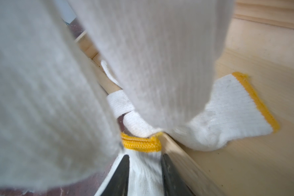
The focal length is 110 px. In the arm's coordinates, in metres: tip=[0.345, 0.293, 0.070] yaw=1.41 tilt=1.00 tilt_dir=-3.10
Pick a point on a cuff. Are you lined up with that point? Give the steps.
Cuff: at (140, 145)
Going straight down, the gripper lands at: (148, 160)
Error right in the image ≈ -0.006 m
Error up in the image ≈ 0.011 m
Image right, in the arm's axes = (cos(yaw), sin(yaw)) = (cos(1.41), sin(1.41)) = (0.160, 0.987)
Image up, in the arm's axes = (-sin(yaw), cos(yaw)) = (-0.987, 0.160)
Move = error right * image right + error up * image up = -0.006 * (0.160, 0.987) + 0.011 * (-0.987, 0.160) = (-0.012, -0.004) m
Goal = tip + move = (0.345, 0.293) + (-0.012, -0.004) = (0.333, 0.289) m
Distance to move = sqrt((-0.012)^2 + (-0.004)^2) = 0.013 m
Lined up (within 0.02 m)? 0.013 < 0.02, so yes
